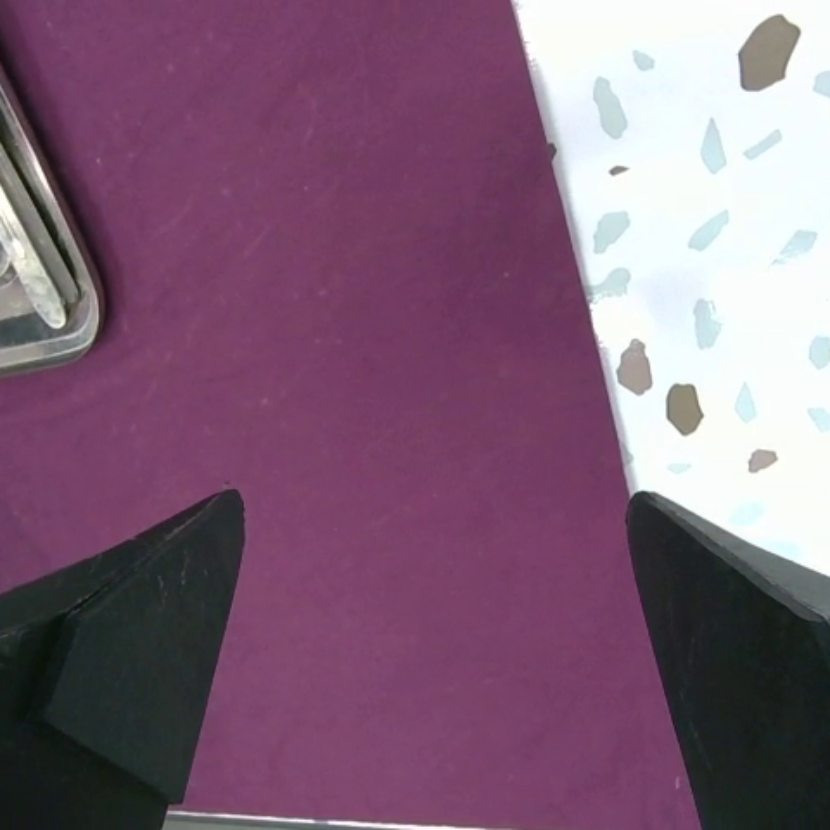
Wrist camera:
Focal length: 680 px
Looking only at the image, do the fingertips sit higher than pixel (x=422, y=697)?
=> yes
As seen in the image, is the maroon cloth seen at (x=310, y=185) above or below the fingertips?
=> above
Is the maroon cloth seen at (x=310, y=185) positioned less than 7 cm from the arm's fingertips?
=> no
